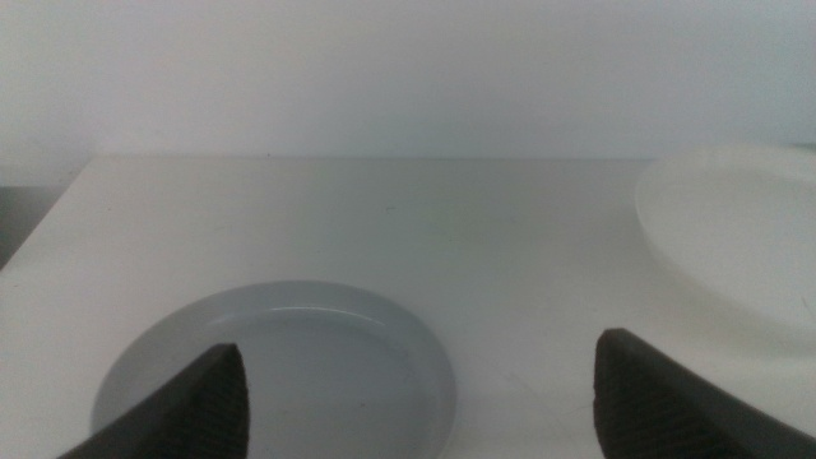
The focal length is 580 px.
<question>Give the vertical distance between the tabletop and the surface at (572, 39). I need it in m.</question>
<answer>It's 0.139 meters up.</answer>
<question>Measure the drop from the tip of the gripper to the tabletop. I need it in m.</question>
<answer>I'd estimate 0.154 meters.</answer>
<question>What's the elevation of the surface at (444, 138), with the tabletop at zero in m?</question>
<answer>Its height is 0.030 meters.</answer>
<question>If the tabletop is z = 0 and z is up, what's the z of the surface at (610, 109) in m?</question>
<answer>Its height is 0.067 meters.</answer>
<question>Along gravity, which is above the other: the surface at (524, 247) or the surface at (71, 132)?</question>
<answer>The surface at (71, 132) is higher.</answer>
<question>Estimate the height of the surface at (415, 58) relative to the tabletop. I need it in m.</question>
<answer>Its height is 0.115 meters.</answer>
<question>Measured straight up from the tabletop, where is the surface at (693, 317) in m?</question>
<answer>It's 0.000 meters up.</answer>
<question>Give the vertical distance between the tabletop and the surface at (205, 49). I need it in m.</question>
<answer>It's 0.116 meters up.</answer>
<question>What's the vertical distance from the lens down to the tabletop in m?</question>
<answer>It's 0.235 meters up.</answer>
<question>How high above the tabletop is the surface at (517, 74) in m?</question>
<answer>It's 0.102 meters up.</answer>
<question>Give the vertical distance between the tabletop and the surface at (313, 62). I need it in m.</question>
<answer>Its height is 0.108 meters.</answer>
